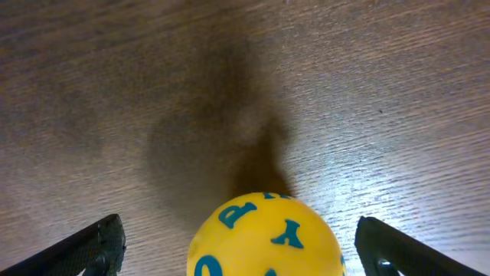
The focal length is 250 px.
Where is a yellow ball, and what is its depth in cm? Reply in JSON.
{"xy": [264, 237], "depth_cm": 8.4}
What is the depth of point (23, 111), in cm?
11.8
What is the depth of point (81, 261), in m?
0.070
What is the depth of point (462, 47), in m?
0.114
